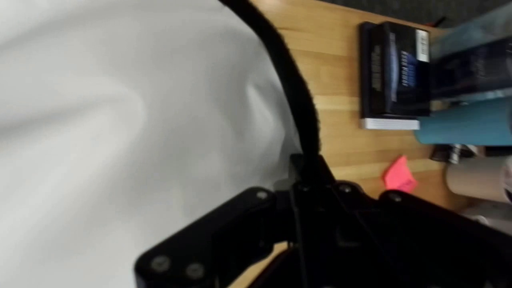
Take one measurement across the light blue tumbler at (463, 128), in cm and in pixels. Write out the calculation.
Actual size ≈ 7.4 cm
Endpoints: (463, 105), (463, 143)
Size in the image = 143 - 105 = 38 px
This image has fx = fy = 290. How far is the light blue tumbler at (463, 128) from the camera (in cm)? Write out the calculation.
Depth = focal length * actual size / size in the image = 290 * 7.4 / 38 = 56.5 cm
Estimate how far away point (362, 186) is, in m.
0.551
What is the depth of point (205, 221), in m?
0.102
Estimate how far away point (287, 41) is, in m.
0.492
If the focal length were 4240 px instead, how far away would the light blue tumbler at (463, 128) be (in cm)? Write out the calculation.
Depth = focal length * actual size / size in the image = 4240 * 7.4 / 38 = 825.7 cm
